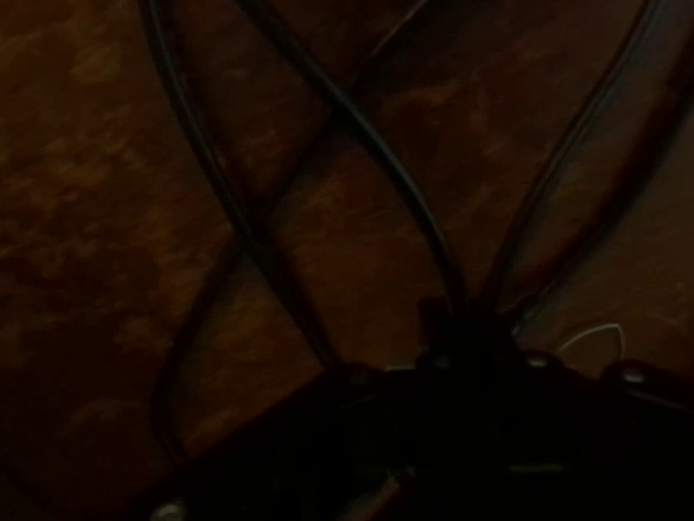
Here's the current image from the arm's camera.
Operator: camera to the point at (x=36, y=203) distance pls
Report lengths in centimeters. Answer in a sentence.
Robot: The point at (x=36, y=203) has a depth from the camera of 18.3 cm.
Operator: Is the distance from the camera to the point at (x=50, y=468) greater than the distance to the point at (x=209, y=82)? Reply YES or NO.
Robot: YES
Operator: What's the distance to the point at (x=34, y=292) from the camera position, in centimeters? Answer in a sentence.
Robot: The point at (x=34, y=292) lies at roughly 19.9 cm from the camera.
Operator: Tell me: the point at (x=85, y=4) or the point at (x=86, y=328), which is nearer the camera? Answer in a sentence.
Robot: Weighing the point at (x=85, y=4) against the point at (x=86, y=328) for camera distance, the nearer is the point at (x=85, y=4).
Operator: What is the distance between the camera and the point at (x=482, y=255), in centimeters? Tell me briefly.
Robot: The point at (x=482, y=255) is at a depth of 19.1 cm.
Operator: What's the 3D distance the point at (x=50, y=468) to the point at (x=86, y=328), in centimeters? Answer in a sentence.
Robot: The 3D distance between the point at (x=50, y=468) and the point at (x=86, y=328) comes to 7.7 cm.
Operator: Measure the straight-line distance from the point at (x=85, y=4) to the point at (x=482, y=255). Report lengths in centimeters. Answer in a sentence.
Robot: Between the point at (x=85, y=4) and the point at (x=482, y=255), the distance is 13.6 cm.
